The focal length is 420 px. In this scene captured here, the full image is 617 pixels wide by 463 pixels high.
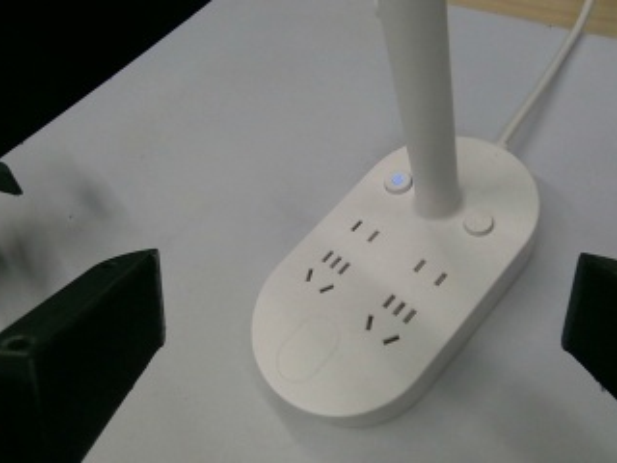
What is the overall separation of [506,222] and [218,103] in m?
0.29

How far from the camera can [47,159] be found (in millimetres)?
452

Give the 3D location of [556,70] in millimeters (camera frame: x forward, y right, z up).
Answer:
(279, 169, 110)

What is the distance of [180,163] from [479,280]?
0.903ft

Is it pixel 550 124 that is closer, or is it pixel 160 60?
pixel 550 124

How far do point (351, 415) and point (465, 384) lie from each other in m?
0.06

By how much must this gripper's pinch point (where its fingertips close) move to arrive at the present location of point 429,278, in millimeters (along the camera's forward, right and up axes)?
(91, 47, -17)

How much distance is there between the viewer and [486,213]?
0.689 ft

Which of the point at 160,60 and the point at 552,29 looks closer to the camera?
the point at 552,29

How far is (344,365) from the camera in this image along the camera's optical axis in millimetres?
195

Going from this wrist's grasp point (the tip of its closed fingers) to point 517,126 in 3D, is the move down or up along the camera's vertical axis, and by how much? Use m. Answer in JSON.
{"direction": "up", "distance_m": 0.073}

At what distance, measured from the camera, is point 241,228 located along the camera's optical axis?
0.30m

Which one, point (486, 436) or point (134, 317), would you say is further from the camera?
point (486, 436)

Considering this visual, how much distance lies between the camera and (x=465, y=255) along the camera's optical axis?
0.20 meters

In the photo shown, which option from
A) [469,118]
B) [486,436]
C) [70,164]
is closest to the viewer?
[486,436]

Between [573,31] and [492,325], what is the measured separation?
0.23 m

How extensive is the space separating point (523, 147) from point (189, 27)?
42.8 cm

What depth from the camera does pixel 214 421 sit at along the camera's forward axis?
234mm

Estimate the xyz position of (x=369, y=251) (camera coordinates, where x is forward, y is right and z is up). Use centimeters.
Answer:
(22.2, 3.2, -1.1)

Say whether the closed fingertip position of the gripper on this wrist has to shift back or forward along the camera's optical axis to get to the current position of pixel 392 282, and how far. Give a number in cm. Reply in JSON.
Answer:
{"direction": "forward", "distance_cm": 9.6}

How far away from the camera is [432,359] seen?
0.18m

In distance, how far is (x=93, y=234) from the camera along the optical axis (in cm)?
35.9

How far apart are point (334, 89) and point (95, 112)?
288mm

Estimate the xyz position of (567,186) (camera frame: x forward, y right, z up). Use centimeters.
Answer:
(23.5, 14.9, 2.6)

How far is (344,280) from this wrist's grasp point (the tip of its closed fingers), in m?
0.11

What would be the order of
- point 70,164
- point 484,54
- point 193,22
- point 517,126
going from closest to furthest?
point 517,126 < point 484,54 < point 70,164 < point 193,22

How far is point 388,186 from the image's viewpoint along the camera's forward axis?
23.9cm
